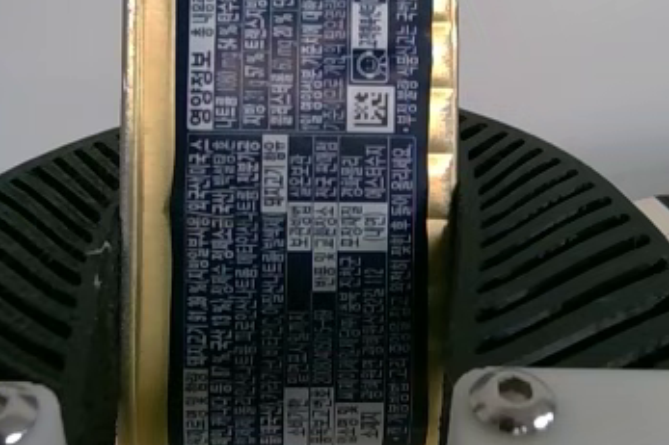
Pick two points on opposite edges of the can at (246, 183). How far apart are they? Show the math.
Actual span ~ 4.5 cm
Edge pixels: (122, 181), (454, 187)
Span in pixels = sqrt((454 - 122)**2 + (187 - 181)**2) = 332 px
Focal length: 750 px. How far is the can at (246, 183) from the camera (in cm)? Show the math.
Distance = focal length * actual span / span in pixels = 750 * 4.5 / 332 = 10.2 cm
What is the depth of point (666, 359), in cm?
8.1
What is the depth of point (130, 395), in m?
0.100
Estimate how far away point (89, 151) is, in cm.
11.6
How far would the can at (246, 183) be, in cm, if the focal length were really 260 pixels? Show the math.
Distance = focal length * actual span / span in pixels = 260 * 4.5 / 332 = 3.5 cm
